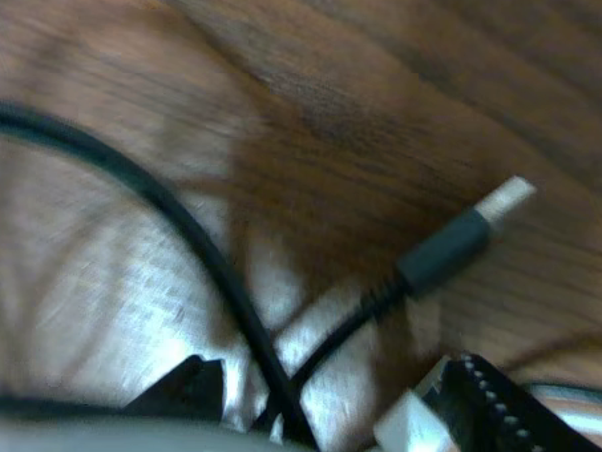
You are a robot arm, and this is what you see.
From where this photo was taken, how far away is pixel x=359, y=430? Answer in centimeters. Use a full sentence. The range from the camera to pixel x=359, y=430 is 11.4 cm.
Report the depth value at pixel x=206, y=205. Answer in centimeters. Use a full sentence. From the lens, pixel x=206, y=205 is about 10.1 cm away.
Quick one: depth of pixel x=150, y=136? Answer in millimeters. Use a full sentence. In camera coordinates, pixel x=150, y=136 has a depth of 98 mm.
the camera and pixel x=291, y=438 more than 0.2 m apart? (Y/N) N
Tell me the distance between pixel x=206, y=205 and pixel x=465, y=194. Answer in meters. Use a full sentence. As the crow flies, pixel x=206, y=205 to pixel x=465, y=194 is 0.060 m.
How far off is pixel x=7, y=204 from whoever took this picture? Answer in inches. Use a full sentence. Pixel x=7, y=204 lies at roughly 4.0 in from the camera.
